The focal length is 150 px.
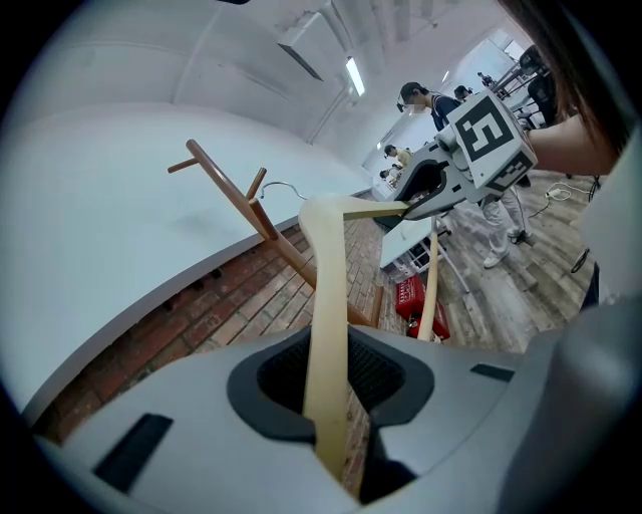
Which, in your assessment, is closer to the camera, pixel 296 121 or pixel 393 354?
pixel 393 354

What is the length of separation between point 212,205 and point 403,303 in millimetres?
1200

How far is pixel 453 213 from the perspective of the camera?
6.739ft

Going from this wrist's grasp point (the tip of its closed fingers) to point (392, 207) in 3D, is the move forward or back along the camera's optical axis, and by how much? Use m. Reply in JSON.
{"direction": "forward", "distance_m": 0.081}

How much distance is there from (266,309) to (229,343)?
0.170m

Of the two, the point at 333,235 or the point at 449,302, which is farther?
the point at 449,302

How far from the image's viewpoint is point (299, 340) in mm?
87

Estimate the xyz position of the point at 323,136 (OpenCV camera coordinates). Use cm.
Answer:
(2.4, -285.7, 307.4)

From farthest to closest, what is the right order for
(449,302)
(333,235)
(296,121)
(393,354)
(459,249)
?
1. (296,121)
2. (459,249)
3. (449,302)
4. (333,235)
5. (393,354)

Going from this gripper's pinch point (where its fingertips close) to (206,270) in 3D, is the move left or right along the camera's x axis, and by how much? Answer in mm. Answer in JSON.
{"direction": "left", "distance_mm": 356}

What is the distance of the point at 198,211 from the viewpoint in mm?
402

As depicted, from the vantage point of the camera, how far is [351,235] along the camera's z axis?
132.7cm

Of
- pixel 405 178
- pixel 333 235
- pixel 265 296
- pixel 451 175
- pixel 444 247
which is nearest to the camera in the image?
pixel 333 235

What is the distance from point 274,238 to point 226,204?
37.1 cm

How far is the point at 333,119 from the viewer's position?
9.229ft

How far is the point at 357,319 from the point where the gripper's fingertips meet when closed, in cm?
20.8

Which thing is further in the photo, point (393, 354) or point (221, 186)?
point (221, 186)

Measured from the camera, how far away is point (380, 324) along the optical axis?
2.664ft

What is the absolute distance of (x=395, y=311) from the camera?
0.989m

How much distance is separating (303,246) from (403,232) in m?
1.060

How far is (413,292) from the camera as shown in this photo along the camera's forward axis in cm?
96.5

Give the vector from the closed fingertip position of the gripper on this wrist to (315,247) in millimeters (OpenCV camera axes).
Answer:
(-14, -60, 10)

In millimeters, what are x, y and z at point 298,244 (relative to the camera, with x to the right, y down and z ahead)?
(-133, -61, 829)

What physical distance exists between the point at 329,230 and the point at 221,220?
472 mm

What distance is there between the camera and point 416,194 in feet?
0.731

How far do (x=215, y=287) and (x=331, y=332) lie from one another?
50.9cm

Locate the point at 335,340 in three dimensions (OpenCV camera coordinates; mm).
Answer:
(8, 54, 88)
